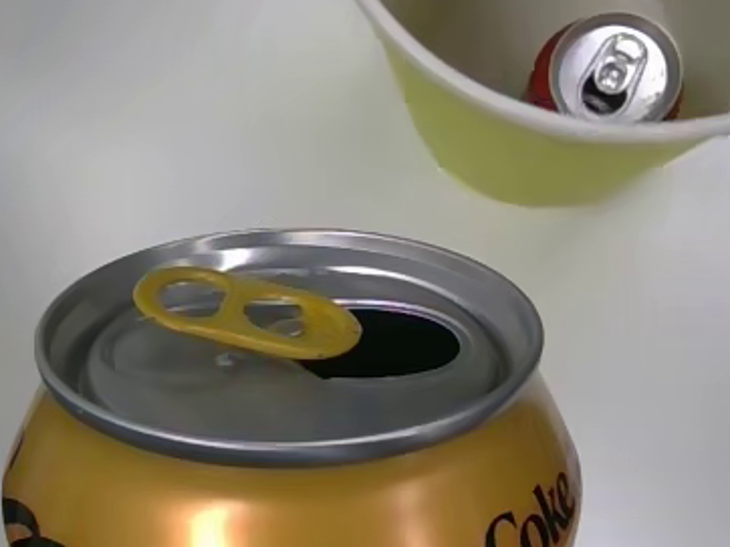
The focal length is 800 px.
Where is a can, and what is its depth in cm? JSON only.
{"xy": [622, 69], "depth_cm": 40.6}
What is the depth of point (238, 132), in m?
0.510
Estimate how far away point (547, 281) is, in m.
0.466
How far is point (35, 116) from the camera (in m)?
0.534
